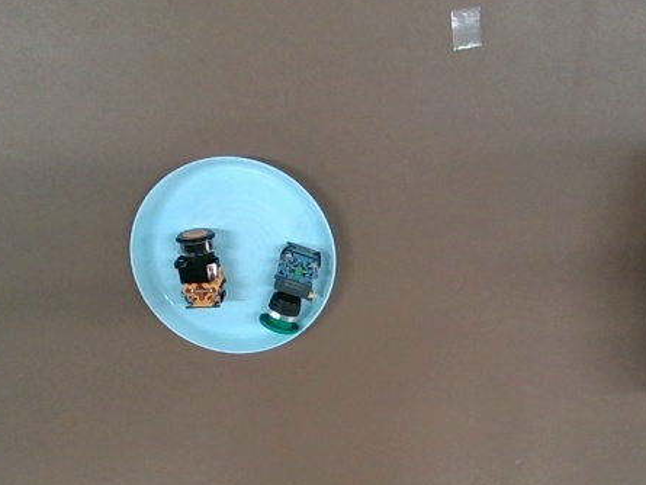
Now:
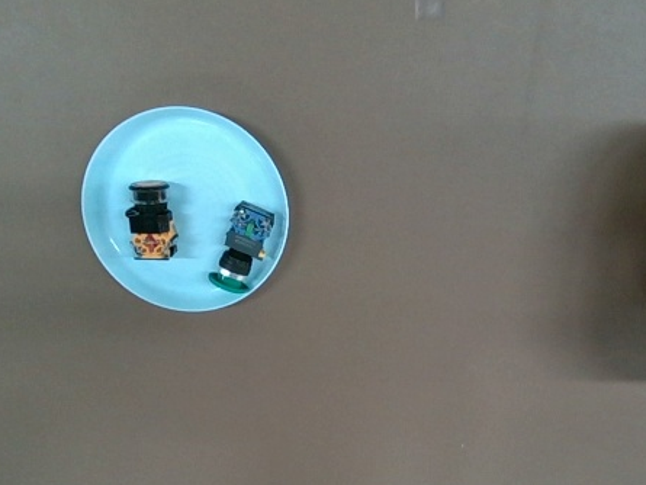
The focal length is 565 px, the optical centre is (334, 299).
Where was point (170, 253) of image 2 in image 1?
[220, 299]
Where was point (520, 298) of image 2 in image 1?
[571, 317]
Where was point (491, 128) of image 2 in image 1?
[535, 152]
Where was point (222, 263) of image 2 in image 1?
[272, 306]
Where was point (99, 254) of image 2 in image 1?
[151, 305]
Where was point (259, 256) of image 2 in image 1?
[308, 297]
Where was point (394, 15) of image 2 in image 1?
[431, 47]
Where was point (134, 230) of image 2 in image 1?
[184, 280]
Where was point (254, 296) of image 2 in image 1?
[305, 334]
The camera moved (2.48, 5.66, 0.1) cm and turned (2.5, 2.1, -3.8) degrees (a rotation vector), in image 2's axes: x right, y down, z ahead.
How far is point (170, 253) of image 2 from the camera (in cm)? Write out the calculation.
In image 1: (220, 299)
Lens distortion: small
With the camera's turn undone = (220, 299) rotated by (-2.5, -2.1, 3.8) degrees = (198, 315)
Parallax in y = 315 − 253 = 62 px
Pixels from centre = 315 − 299 = 16 px
Depth = (focal length × move down − pixels from centre × move ahead) / parallax = (565 × 5.66 − 16 × 0.1) / 62 = (3197.9 − 1.6) / 62 = 3196.3 / 62 = 51.6 cm
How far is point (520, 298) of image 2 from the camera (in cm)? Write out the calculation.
In image 1: (571, 317)
Lens distortion: small
With the camera's turn undone = (571, 317) rotated by (-2.5, -2.1, 3.8) degrees = (545, 356)
Parallax in y = 356 − 298 = 58 px
Pixels from centre = 356 − 299 = 57 px
Depth = (focal length × move down − pixels from centre × move ahead) / parallax = (565 × 5.66 − 57 × 0.1) / 58 = (3197.9 − 5.7) / 58 = 3192.2 / 58 = 55.0 cm
